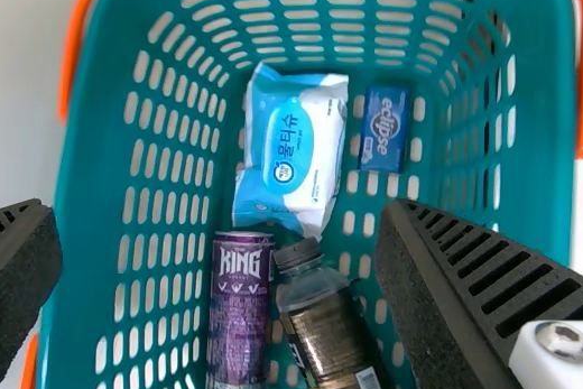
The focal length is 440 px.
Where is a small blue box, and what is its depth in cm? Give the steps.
Position in the image: (383, 129)
Endpoints: (379, 170), (389, 86)
Size in pixels = √((389 - 379)² + (170 - 86)²) = 85 px
True size ≈ 7.5 cm
Distance from the camera = focal length × true size / size in pixels = 440 × 7.5 / 85 = 38.8 cm
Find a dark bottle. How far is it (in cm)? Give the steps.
Position in the image: (341, 358)
Endpoints: (296, 362), (369, 331)
Size in pixels = √((369 - 296)² + (362 - 331)²) = 79 px
True size ≈ 6.3 cm
Distance from the camera = focal length × true size / size in pixels = 440 × 6.3 / 79 = 35.1 cm
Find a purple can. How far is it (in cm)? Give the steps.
Position in the image: (240, 324)
Endpoints: (209, 323), (268, 326)
Size in pixels = √((268 - 209)² + (326 - 323)²) = 59 px
True size ≈ 5.1 cm
Distance from the camera = focal length × true size / size in pixels = 440 × 5.1 / 59 = 38.0 cm
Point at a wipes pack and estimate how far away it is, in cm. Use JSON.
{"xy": [292, 149], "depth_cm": 37.5}
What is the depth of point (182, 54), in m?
0.344
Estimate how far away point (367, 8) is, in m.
0.309
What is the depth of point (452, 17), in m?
0.289
